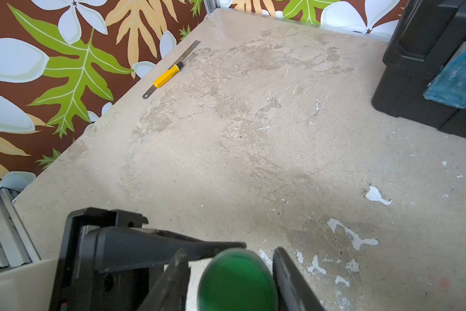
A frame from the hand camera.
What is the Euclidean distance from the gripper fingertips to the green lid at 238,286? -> 1.4 centimetres
